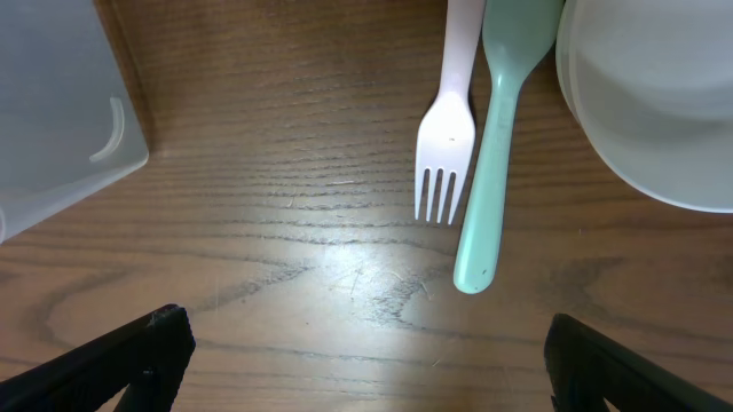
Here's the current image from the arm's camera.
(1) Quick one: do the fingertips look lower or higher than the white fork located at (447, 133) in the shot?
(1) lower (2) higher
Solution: 1
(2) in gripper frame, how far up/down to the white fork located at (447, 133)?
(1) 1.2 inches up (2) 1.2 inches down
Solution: 1
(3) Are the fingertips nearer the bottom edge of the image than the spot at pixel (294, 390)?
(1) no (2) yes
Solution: 1
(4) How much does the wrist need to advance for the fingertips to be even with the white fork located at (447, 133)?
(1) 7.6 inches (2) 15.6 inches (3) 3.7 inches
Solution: 3
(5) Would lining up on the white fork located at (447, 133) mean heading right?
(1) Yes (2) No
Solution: 1
